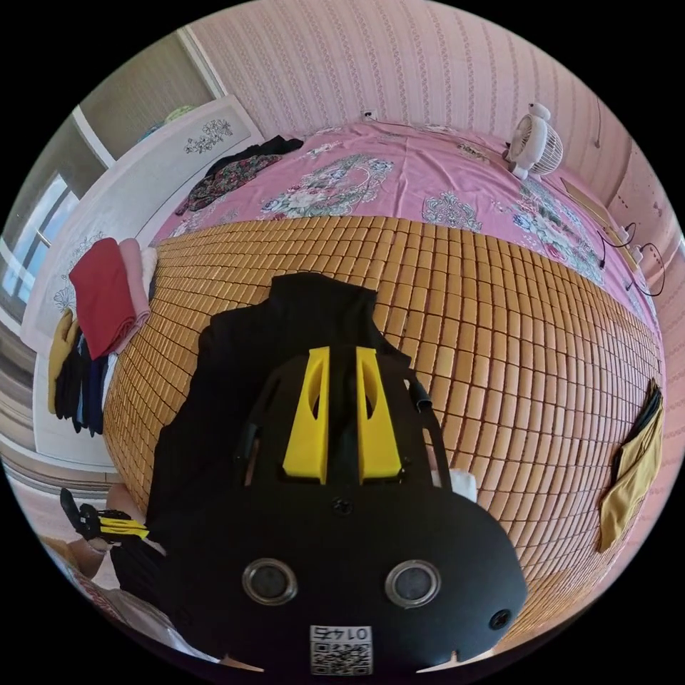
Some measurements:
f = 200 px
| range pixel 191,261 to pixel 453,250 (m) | 0.658 |
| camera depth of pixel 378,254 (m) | 0.307 |
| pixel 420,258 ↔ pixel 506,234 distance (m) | 0.218 |
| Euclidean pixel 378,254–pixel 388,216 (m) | 0.114 |
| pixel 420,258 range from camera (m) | 0.289 |
